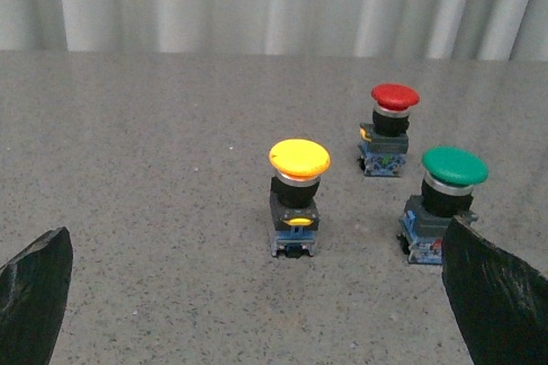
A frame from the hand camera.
**If the green button at column 454, row 166 were moved halfway toward the yellow cap at column 302, row 159, would it then be left of the yellow cap at column 302, row 159 in the camera's view?**
No

**Suppose someone at the camera is told the green button at column 454, row 166 is leftward of the yellow cap at column 302, row 159. Were they told the truth?**
No

**If you cropped rows off the bottom of the photo one at a time, which of the red button at column 394, row 97 or the yellow cap at column 302, row 159 would disappear first?**
The yellow cap

**A curtain is lowered over the photo from its top edge. Which of the red button at column 394, row 97 or the green button at column 454, row 166 gets covered first?**
The red button

**Suppose you trimmed away the right half of the picture. Would most of the red button at column 394, row 97 remain?**
No

**If this photo were printed as a transparency, would the red button at column 394, row 97 appear on the left or right when viewed face-up?**
Right

